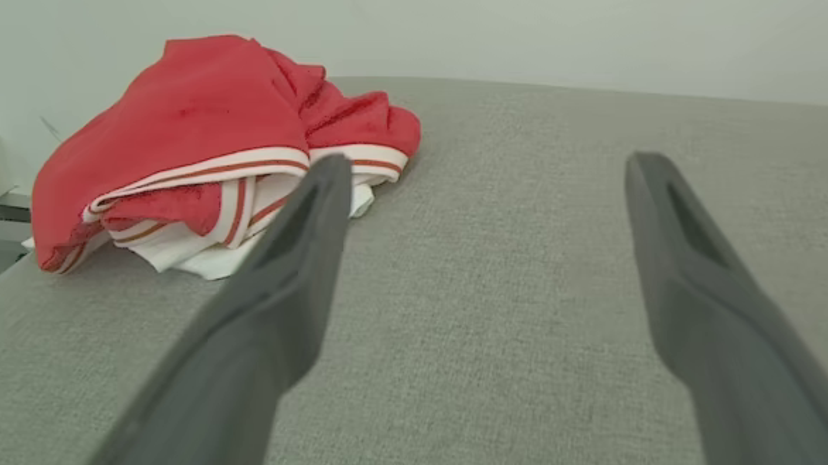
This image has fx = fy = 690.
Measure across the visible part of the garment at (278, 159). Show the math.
Real span ≈ 20.2 cm
Edges: (54, 151), (410, 164)
Span in pixels = √((410 − 54)² + (164 − 151)²) = 356 px
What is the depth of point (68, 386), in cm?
29.3
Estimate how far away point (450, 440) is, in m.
0.257
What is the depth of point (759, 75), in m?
0.676
